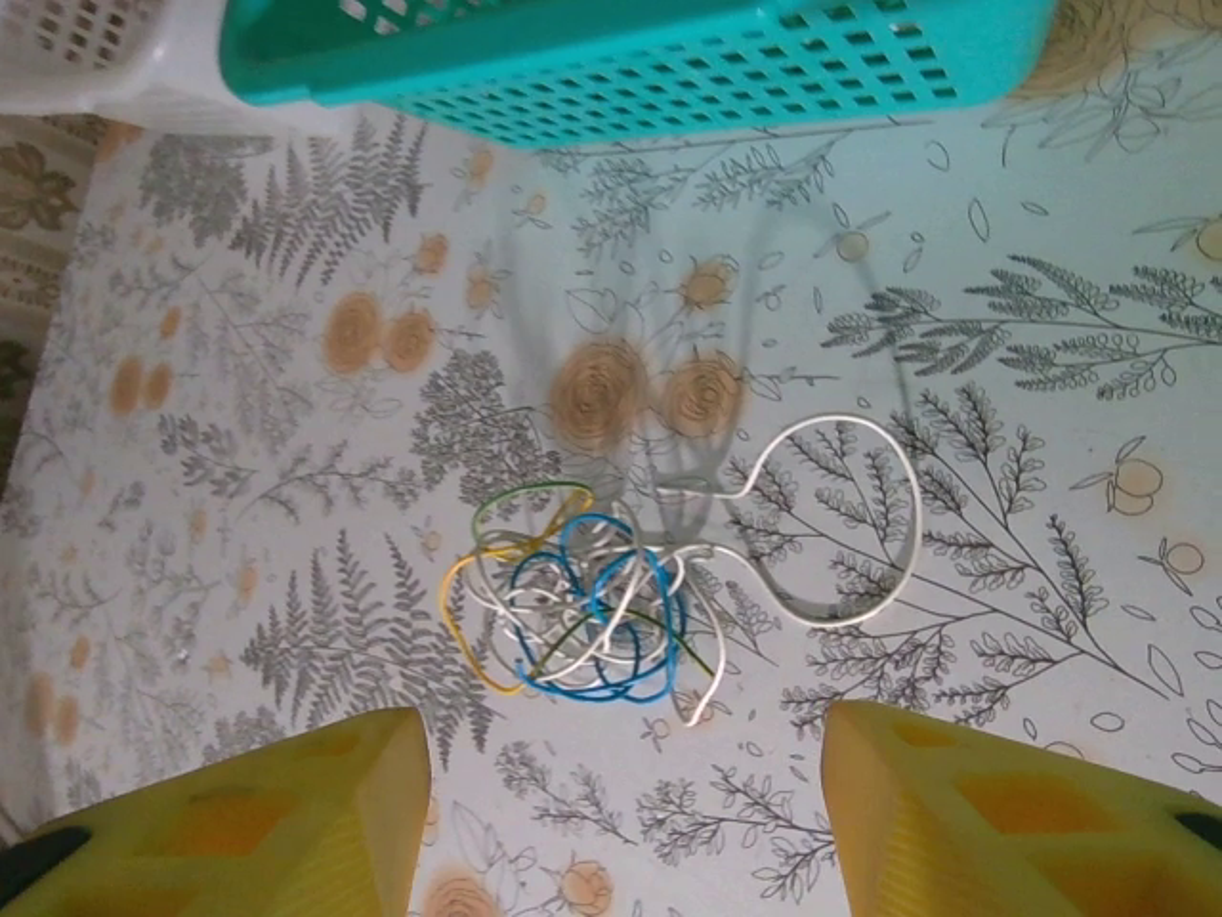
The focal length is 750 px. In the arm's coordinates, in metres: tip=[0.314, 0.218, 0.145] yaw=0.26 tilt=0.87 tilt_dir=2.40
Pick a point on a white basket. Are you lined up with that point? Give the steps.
White basket: pixel (134, 62)
Spot straight below the gripper: (882, 692)
Offset right in the image ~ -0.215 m
Offset up in the image ~ 0.226 m
Image right, in the arm's axes = (cos(yaw), sin(yaw)) = (cos(0.26), sin(0.26)) = (0.966, 0.257)
Image up, in the arm's axes = (-sin(yaw), cos(yaw)) = (-0.257, 0.966)
Move = offset right * image right + offset up * image up = -0.215 * (0.966, 0.257) + 0.226 * (-0.257, 0.966) = (-0.266, 0.163) m
Goal = tip + move = (0.314, 0.218) + (-0.266, 0.163) = (0.048, 0.381) m
Length of the move = sqrt((-0.266)**2 + 0.163**2) = 0.312 m
Lined up (within 0.02 m)? 0.312 >= 0.02, so no
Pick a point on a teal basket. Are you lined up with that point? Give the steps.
Teal basket: pixel (510, 71)
Spot straight below the gripper: (882, 692)
Offset right in the image ~ -0.041 m
Offset up in the image ~ 0.140 m
Image right, in the arm's axes = (cos(yaw), sin(yaw)) = (cos(0.26), sin(0.26)) = (0.966, 0.257)
Image up, in the arm's axes = (-sin(yaw), cos(yaw)) = (-0.257, 0.966)
Move = offset right * image right + offset up * image up = -0.041 * (0.966, 0.257) + 0.140 * (-0.257, 0.966) = (-0.076, 0.125) m
Goal = tip + move = (0.314, 0.218) + (-0.076, 0.125) = (0.238, 0.343) m
Length of the move = sqrt((-0.076)**2 + 0.125**2) = 0.146 m
Lined up (within 0.02 m)? 0.146 >= 0.02, so no
